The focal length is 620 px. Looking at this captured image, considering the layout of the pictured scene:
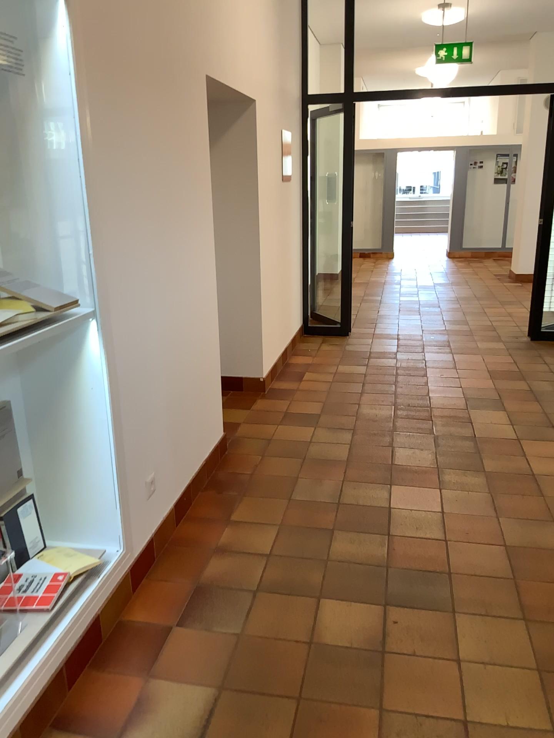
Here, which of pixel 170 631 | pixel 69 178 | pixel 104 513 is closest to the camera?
pixel 69 178

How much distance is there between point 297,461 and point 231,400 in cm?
111

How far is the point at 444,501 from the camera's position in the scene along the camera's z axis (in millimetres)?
3088

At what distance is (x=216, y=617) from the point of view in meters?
2.31

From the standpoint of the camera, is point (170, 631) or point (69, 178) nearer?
point (69, 178)

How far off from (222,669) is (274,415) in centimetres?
233

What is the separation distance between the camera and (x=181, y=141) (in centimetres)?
284

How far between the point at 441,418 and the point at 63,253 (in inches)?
113

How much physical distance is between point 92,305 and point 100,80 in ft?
2.48

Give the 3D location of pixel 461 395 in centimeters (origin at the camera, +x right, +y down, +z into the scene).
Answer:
(140, 26, 462)

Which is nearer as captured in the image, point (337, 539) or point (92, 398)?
point (92, 398)

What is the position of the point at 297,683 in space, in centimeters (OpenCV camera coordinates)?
(7, 104, 199)

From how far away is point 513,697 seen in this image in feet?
6.28

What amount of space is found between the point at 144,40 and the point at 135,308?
104cm

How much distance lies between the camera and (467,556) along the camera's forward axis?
263 centimetres

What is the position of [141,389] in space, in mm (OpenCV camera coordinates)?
(-559, 118, 2559)

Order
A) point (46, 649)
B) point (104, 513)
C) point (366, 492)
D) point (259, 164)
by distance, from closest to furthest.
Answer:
1. point (46, 649)
2. point (104, 513)
3. point (366, 492)
4. point (259, 164)

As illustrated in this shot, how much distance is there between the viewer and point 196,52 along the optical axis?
9.86ft

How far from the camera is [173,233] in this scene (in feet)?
9.21

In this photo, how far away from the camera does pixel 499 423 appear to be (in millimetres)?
4086

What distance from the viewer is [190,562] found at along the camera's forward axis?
2.63 metres

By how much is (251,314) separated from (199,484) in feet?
5.54

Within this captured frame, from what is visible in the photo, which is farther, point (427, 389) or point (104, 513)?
point (427, 389)
